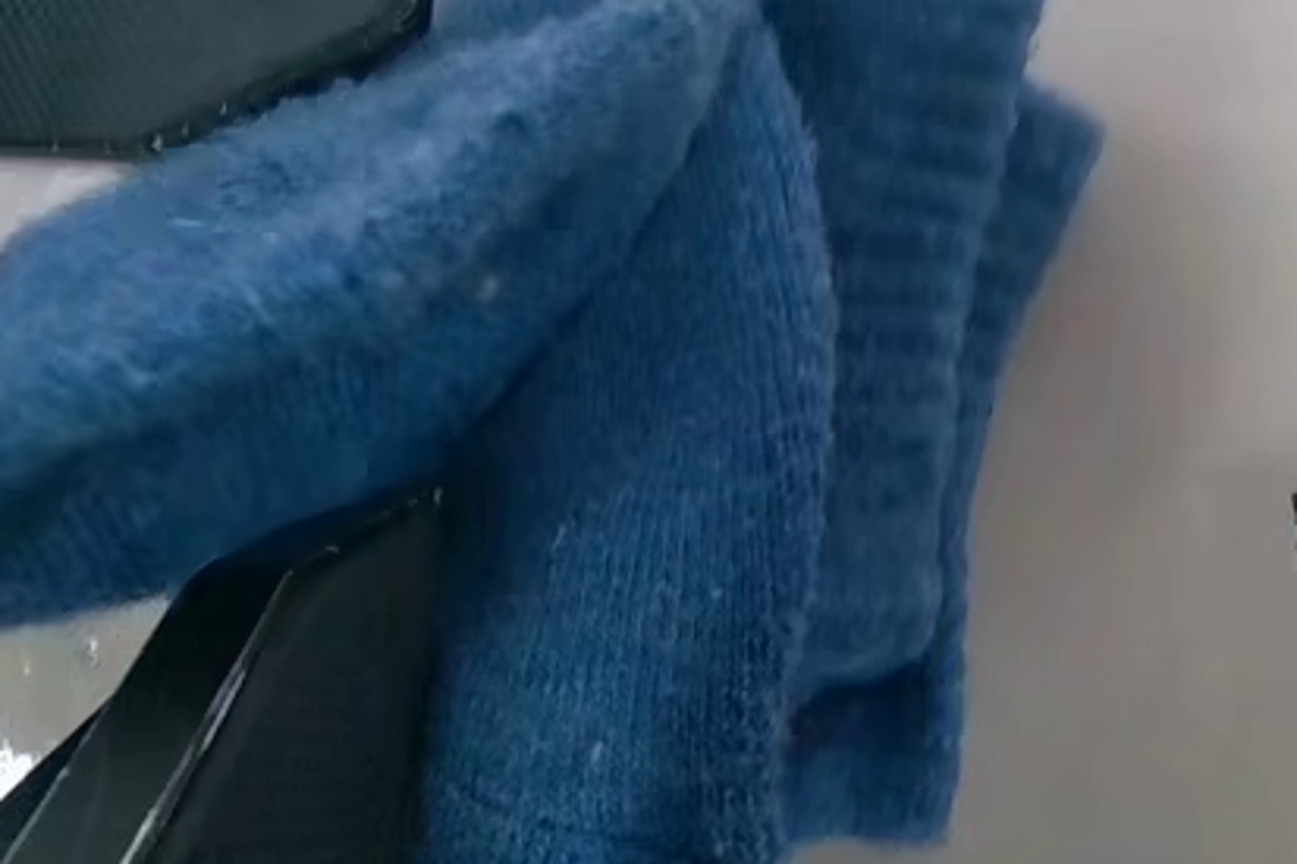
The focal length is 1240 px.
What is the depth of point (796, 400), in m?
0.090
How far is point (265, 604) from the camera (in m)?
0.074
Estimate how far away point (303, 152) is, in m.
0.085
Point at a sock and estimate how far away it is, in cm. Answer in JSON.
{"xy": [617, 463], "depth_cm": 9.0}
